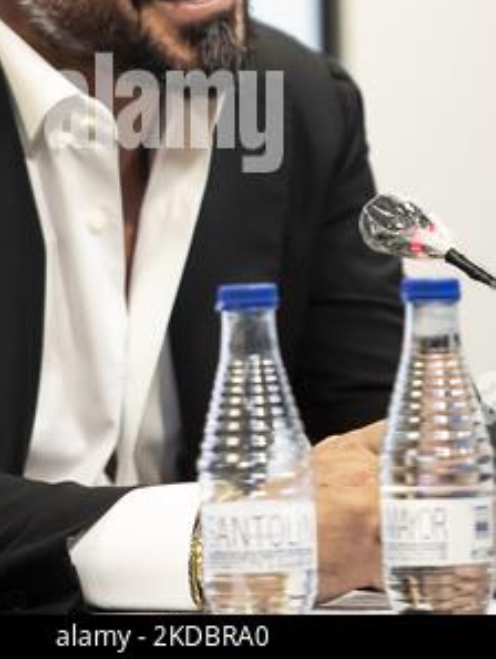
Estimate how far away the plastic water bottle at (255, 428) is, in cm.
295.6
